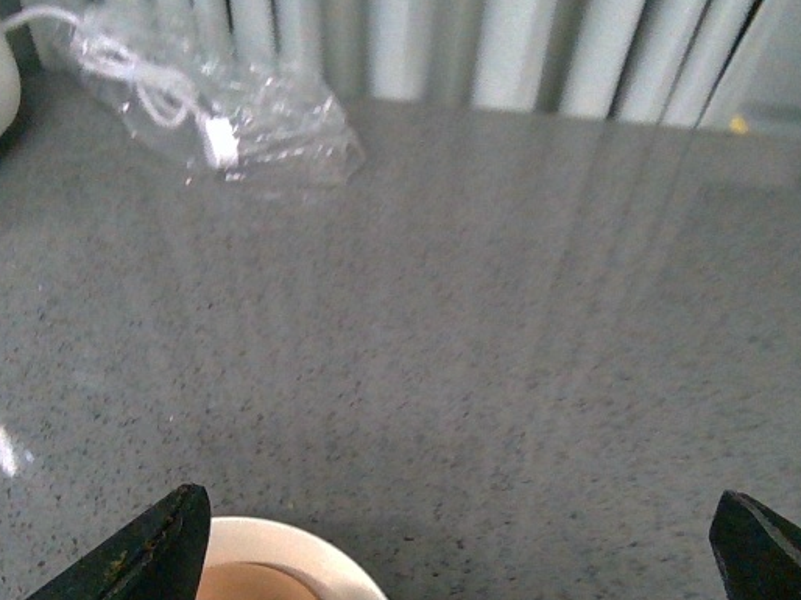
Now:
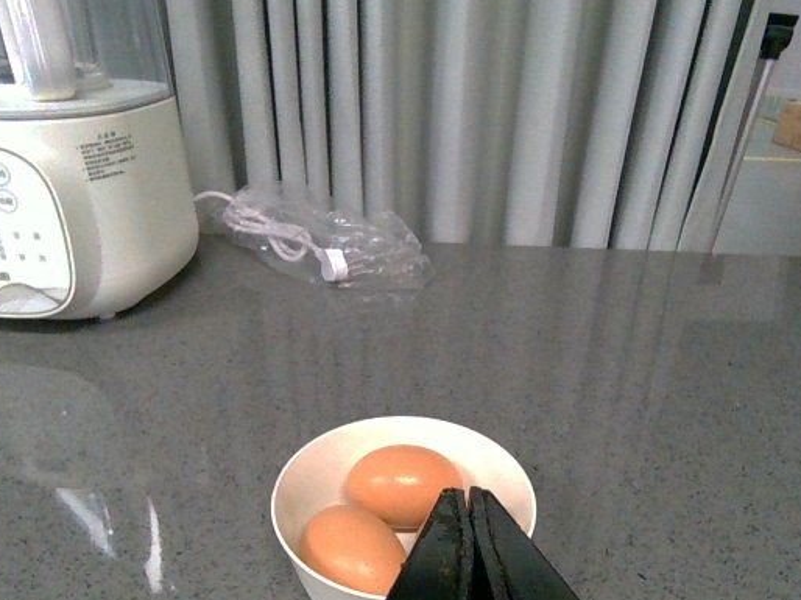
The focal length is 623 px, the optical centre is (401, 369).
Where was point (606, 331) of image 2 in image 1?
[591, 272]
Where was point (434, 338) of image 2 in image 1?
[346, 281]
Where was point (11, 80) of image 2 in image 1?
out of view
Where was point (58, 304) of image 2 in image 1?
out of view
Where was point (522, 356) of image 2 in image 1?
[468, 318]
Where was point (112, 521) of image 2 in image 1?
out of view
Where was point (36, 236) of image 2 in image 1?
out of view
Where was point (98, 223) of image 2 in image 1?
out of view
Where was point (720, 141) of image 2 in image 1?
out of view
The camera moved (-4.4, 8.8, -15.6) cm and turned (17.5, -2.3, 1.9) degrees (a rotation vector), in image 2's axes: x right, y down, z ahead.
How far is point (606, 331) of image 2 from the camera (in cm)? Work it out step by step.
Same point in image 1: (591, 272)
Lens distortion: small
Corrected for the turn = (591, 272) rotated by (-17.5, 2.3, -1.9) degrees = (618, 457)
Parallax in y = 457 − 331 = 126 px
Pixels from centre = 457 − 369 = 88 px
Depth = (focal length × move down − pixels from centre × move ahead) ÷ parallax = (623 × 8.8 − 88 × (-15.6)) ÷ 126 = (5482.4 − (-1372.8)) ÷ 126 = 6855.2 ÷ 126 = 54.4 cm
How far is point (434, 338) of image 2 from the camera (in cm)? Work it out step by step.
Same point in image 1: (346, 281)
Lens distortion: small
Corrected for the turn = (346, 281) rotated by (-17.5, 2.3, -1.9) degrees = (371, 474)
Parallax in y = 474 − 338 = 136 px
Pixels from centre = 474 − 369 = 105 px
Depth = (focal length × move down − pixels from centre × move ahead) ÷ parallax = (623 × 8.8 − 105 × (-15.6)) ÷ 136 = (5482.4 − (-1638)) ÷ 136 = 7120.4 ÷ 136 = 52.4 cm
